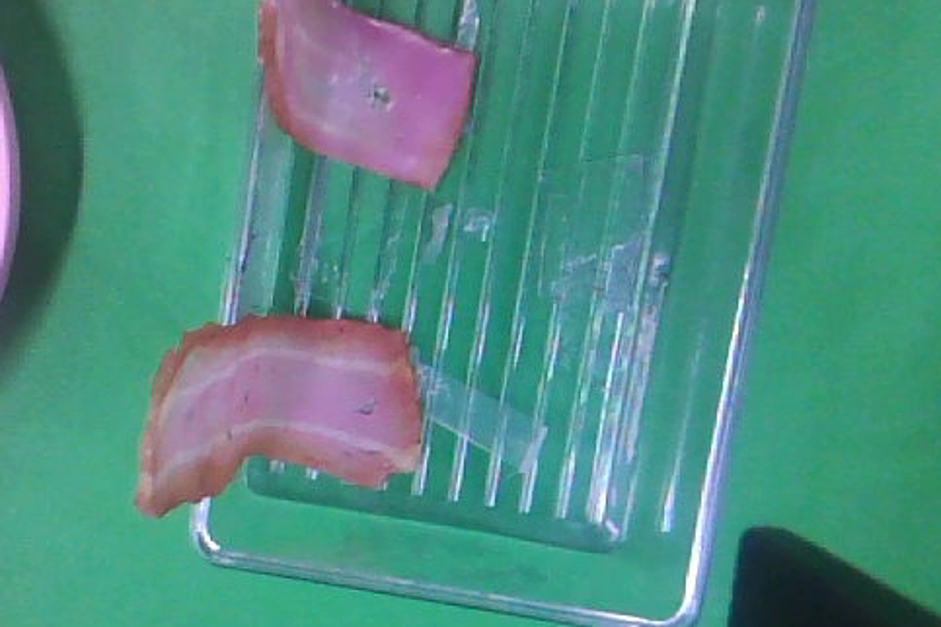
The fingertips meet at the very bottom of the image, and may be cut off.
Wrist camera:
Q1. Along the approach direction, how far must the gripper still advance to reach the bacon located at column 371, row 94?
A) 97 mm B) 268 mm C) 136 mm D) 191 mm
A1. D

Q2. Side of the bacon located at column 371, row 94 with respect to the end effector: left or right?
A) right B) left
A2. A

